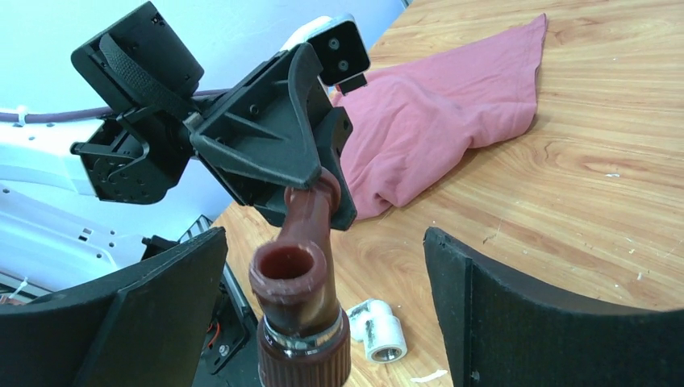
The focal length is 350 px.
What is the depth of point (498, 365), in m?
0.081
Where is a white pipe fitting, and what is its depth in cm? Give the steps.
Position in the image: (373, 322)
Edges: (362, 303), (392, 361)
Size in the image = √((392 − 362)² + (361 − 303)²) = 65 px
Actual size ≈ 5.8 cm
Distance from the camera = focal length × actual size ÷ size in the image = 350 × 5.8 ÷ 65 = 31.2 cm
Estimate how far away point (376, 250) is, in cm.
41.8
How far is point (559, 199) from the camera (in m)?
0.322
